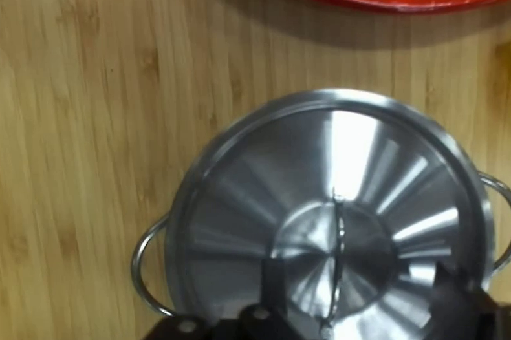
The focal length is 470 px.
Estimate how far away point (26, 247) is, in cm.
22.8
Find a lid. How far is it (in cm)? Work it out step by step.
Position in the image: (334, 187)
Opposite edges: (192, 167), (434, 265)
Size in pixels = √((434 − 192)² + (265 − 167)²) = 261 px
Real size ≈ 9.1 cm
Depth = focal length × real size ÷ size in pixels = 470 × 9.1 ÷ 261 = 16.4 cm
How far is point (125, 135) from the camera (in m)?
0.218
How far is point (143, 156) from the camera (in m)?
0.220
